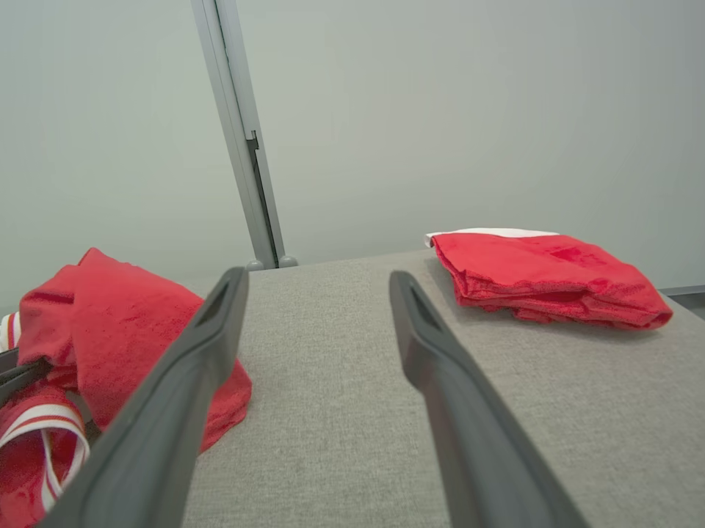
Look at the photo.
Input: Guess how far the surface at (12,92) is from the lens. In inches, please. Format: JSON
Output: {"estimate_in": 21.9}
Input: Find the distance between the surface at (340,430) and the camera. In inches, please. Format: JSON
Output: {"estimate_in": 9.0}
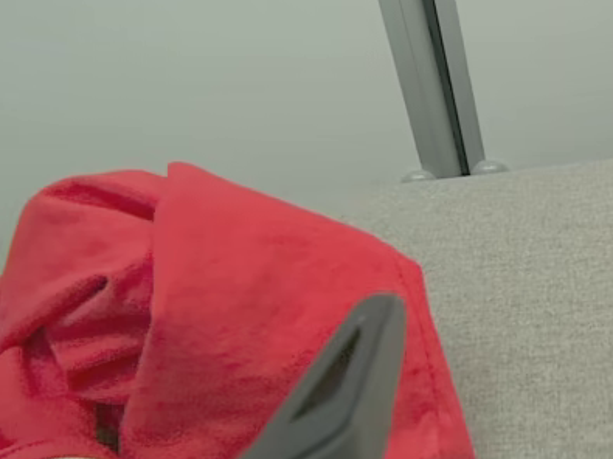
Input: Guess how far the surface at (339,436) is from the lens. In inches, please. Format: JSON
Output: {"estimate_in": 3.3}
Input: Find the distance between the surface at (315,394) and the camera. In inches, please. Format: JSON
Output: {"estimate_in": 3.6}
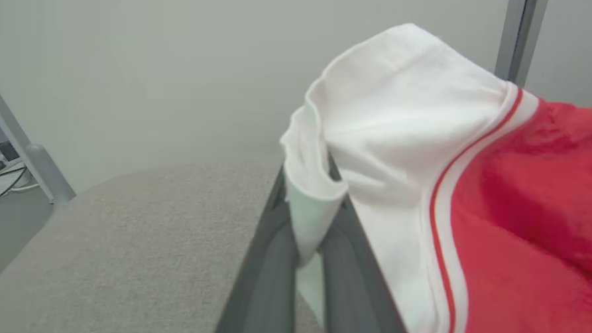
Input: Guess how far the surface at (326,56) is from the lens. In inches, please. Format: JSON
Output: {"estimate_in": 21.8}
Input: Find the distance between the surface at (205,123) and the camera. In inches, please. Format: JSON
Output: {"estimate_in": 26.2}
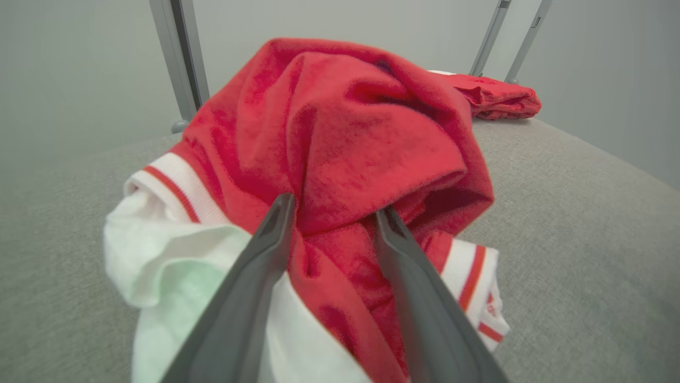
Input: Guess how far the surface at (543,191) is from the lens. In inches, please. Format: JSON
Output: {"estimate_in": 9.7}
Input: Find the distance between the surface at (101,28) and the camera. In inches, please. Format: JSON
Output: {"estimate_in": 14.7}
